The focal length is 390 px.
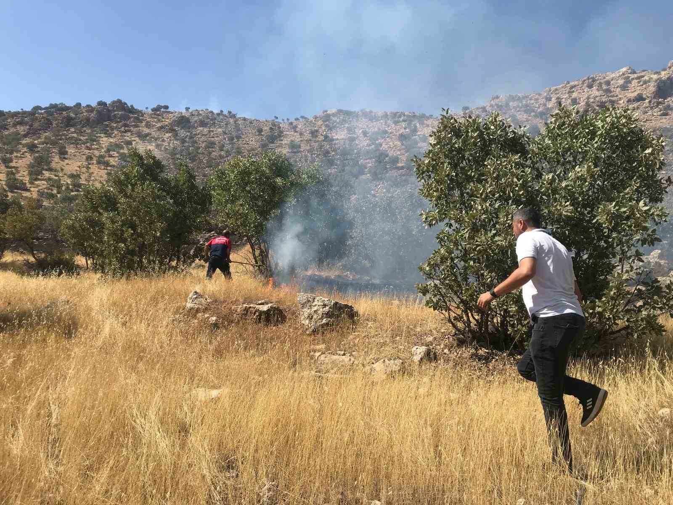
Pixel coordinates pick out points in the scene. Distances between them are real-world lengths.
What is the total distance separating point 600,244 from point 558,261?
322 cm

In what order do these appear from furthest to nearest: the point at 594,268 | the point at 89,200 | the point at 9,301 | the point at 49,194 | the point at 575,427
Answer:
the point at 49,194, the point at 89,200, the point at 9,301, the point at 594,268, the point at 575,427

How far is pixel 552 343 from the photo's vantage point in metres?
2.54

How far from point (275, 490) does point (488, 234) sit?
3.66 metres

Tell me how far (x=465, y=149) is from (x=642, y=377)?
3.60 m

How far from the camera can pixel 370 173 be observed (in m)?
41.8

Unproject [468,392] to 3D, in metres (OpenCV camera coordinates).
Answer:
(1.42, 1.50, 4.14)

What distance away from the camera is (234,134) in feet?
181

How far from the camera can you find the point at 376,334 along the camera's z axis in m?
6.50

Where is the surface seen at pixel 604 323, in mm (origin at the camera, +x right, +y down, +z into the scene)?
(3366, 890, 4848)

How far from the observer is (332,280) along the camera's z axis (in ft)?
70.0

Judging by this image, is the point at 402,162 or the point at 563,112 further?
the point at 402,162

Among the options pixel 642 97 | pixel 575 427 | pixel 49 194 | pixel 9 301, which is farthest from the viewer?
pixel 642 97

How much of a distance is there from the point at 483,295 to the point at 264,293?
20.4 ft

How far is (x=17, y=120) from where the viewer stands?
166 feet

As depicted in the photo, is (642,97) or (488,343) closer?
(488,343)

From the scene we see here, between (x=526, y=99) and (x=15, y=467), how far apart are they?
8373 cm

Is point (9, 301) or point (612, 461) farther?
point (9, 301)

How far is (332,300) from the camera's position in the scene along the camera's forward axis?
23.3 ft

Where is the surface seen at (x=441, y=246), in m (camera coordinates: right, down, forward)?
(1.49, -0.09, 5.46)

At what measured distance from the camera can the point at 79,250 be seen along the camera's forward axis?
18516mm

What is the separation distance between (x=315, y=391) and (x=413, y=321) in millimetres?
3773

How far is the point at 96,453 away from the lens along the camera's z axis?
2.67m
